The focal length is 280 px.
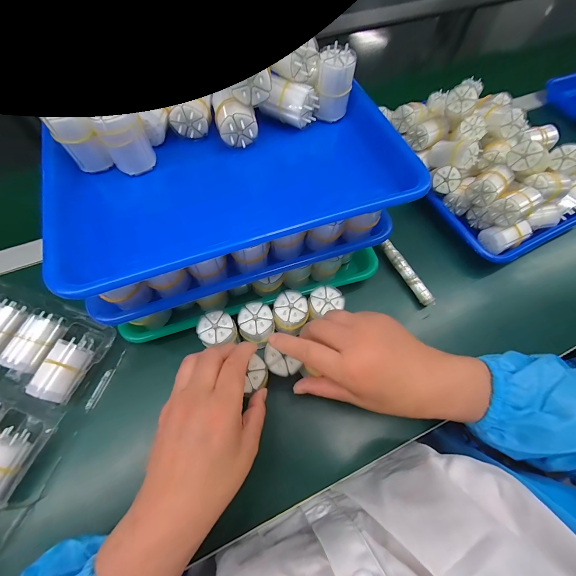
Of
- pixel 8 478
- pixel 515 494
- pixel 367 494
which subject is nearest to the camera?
pixel 515 494

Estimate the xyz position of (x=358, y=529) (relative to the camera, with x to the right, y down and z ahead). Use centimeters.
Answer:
(4.9, 16.7, 19.6)

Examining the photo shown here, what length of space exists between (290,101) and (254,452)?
337 mm

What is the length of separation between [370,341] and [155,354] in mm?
264

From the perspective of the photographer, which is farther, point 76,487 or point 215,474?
point 76,487

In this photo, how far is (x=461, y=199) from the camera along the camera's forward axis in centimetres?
41.7

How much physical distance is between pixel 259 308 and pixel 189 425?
13.5 cm

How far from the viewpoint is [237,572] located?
18.7 centimetres

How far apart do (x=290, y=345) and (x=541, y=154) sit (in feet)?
1.35

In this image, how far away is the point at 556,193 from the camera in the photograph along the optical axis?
0.38 meters

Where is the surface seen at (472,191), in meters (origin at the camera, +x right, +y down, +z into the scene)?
(0.262, -0.136, 0.401)

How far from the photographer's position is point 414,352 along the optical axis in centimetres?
24.9

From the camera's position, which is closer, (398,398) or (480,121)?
(398,398)

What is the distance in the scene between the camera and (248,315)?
30.8 cm

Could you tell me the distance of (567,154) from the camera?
0.40 meters

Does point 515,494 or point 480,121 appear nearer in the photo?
point 515,494

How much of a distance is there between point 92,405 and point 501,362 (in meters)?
0.42

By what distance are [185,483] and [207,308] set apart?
20.2cm

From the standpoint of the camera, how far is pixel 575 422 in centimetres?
21.8

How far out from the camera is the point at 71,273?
0.718 ft

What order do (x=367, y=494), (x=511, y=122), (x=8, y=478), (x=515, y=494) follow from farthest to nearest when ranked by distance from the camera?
(x=511, y=122) > (x=8, y=478) > (x=367, y=494) > (x=515, y=494)

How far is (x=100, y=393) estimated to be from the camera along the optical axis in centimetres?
32.2

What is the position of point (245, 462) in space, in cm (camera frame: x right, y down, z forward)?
(-3.4, 13.9, 22.5)
